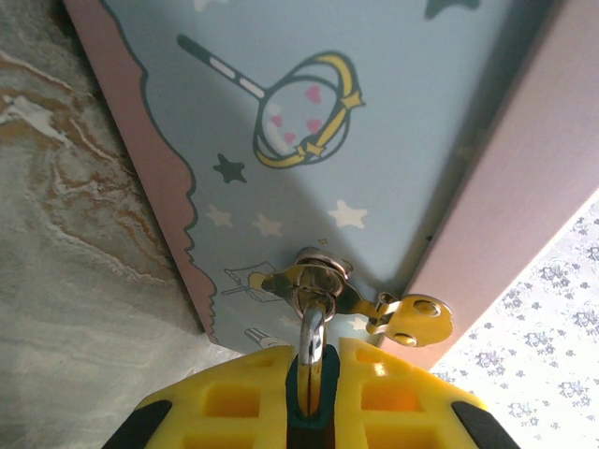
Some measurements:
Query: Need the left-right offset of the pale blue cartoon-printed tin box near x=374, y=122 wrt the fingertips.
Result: I need to move sideways to line up with the pale blue cartoon-printed tin box near x=374, y=122, and the move is 1.0 centimeters right.
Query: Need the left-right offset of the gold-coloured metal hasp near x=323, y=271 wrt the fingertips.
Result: I need to move sideways to line up with the gold-coloured metal hasp near x=323, y=271, and the move is 0.4 centimeters right.
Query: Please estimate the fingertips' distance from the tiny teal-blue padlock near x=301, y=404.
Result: The tiny teal-blue padlock near x=301, y=404 lies roughly 2.5 centimeters from the fingertips.
